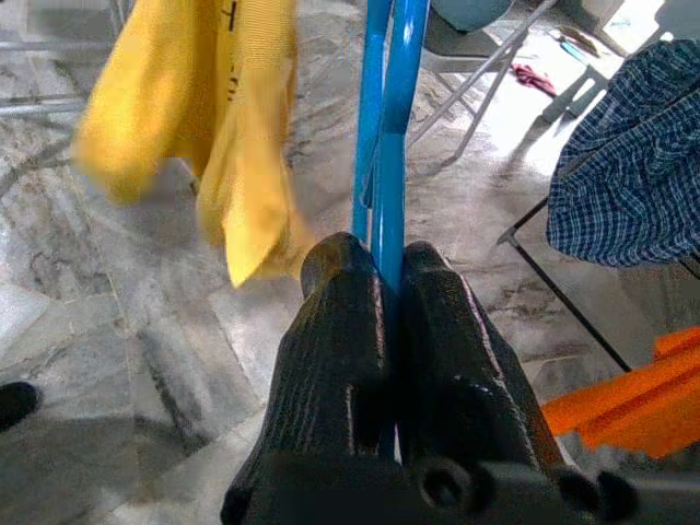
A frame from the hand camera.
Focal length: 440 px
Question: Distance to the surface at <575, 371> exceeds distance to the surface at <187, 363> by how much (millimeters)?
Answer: 226mm

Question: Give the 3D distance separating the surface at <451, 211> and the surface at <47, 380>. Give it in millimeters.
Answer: 977mm

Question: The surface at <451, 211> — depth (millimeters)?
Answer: 1222mm

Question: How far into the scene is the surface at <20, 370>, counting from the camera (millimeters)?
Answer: 728mm

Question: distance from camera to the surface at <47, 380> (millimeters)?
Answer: 732mm

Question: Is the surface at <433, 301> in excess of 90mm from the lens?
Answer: No

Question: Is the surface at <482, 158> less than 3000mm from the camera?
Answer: Yes

